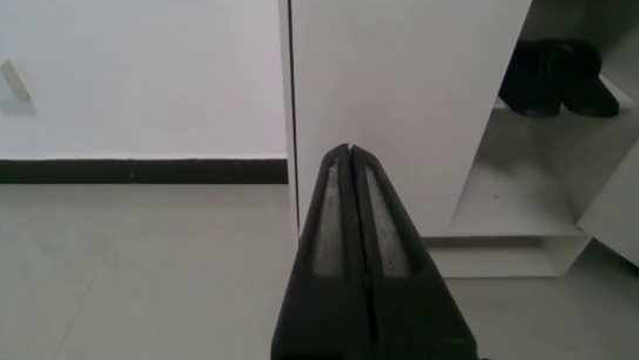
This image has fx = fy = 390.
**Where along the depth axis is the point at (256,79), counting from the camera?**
Around 69.1 cm.

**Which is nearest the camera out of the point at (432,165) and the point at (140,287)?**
The point at (432,165).

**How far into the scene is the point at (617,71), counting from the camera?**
Around 54.4 cm.

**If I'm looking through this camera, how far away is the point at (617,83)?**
Around 54.3 cm.

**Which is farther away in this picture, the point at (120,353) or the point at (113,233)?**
The point at (113,233).

